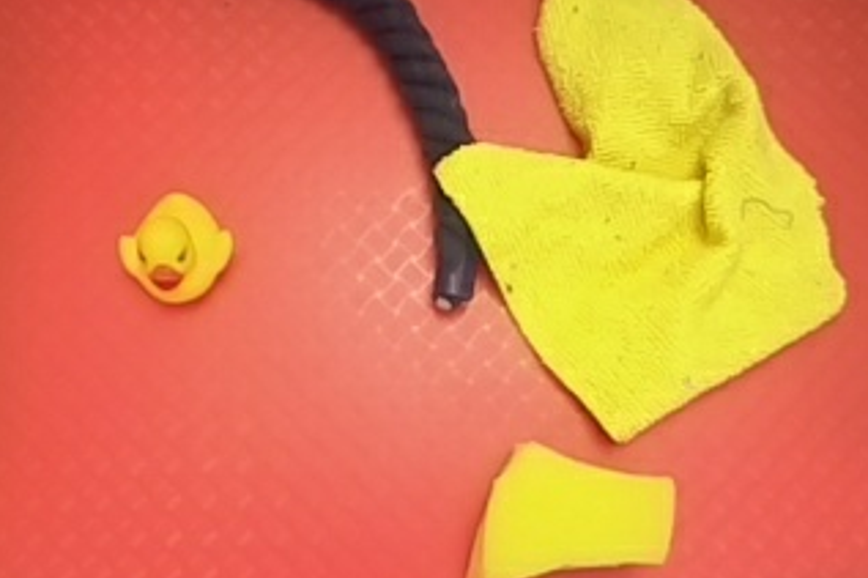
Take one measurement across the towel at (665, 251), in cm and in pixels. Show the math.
True size ~ 13.0 cm
Edge pixels: (539, 45), (739, 373)
Apparent size = sqrt((739 - 539)**2 + (373 - 45)**2) = 384 px
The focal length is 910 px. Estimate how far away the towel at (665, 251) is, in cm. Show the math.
Distance = focal length * true size / apparent size = 910 * 13.0 / 384 = 30.8 cm
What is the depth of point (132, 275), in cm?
29.5
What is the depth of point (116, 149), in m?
0.307
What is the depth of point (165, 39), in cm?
31.2
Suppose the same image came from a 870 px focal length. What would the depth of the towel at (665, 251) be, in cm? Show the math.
Distance = focal length * true size / apparent size = 870 * 13.0 / 384 = 29.5 cm
